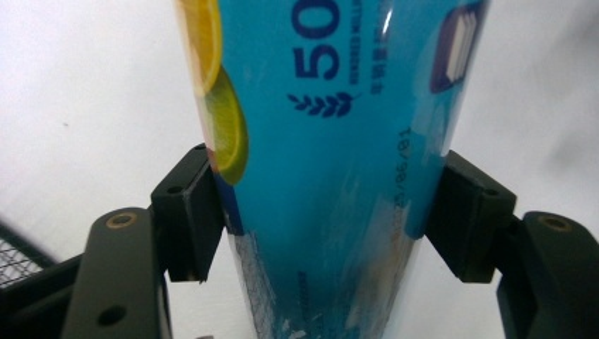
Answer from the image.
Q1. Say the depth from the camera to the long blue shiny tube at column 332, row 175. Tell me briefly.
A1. Approximately 6.1 cm.

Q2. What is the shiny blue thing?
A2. A food package, probably a snack

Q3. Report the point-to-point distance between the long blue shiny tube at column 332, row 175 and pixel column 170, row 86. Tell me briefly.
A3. Looks like 20.1 cm.

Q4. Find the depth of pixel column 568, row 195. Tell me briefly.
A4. It's about 20.3 cm away.

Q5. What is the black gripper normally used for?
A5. Grasping and holding objects

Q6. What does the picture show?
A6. A black two-fingered gripper holds a shiny blue package with citrus slices and printed text on it, above a white surface.

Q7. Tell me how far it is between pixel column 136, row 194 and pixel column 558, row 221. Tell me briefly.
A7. It's about 23.3 cm.

